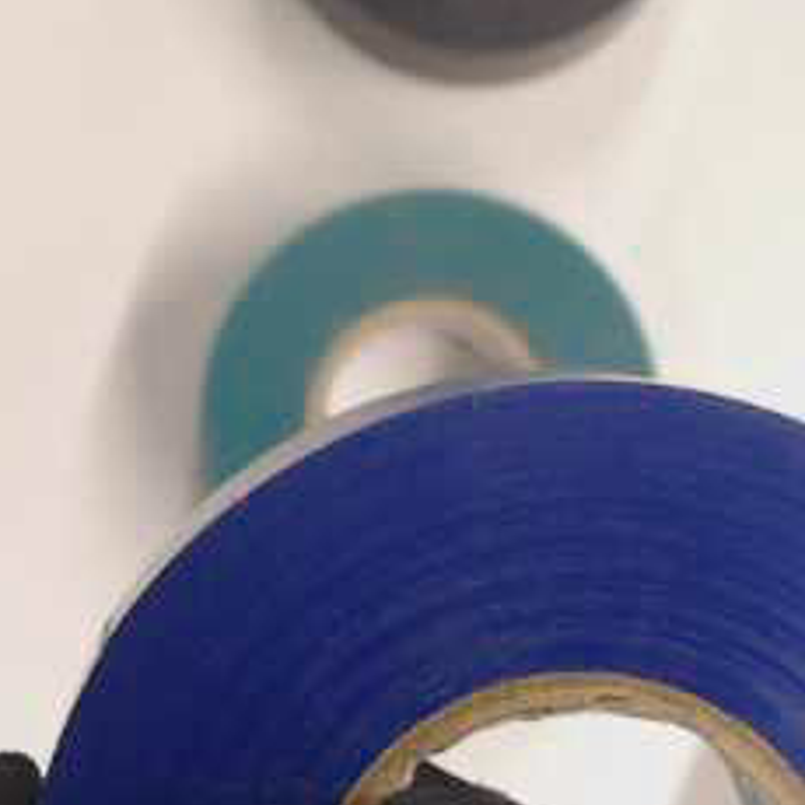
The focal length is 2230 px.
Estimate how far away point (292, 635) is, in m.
0.144
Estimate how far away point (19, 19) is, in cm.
36.2
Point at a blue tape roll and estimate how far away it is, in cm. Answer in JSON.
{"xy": [446, 547], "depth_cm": 14.3}
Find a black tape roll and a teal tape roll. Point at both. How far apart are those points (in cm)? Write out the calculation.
Black tape roll: pixel (467, 5), depth ≈ 34.3 cm
Teal tape roll: pixel (460, 260), depth ≈ 34.2 cm
Gap in the image plane ≈ 4.0 cm
Depth gap = 34.3 − 34.2 = 0.1 cm
Straight-line distance = √(gap in the image plane² + depth gap²) = √(4.0² + 0.1²) = 4.0 cm
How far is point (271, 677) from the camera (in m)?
0.145
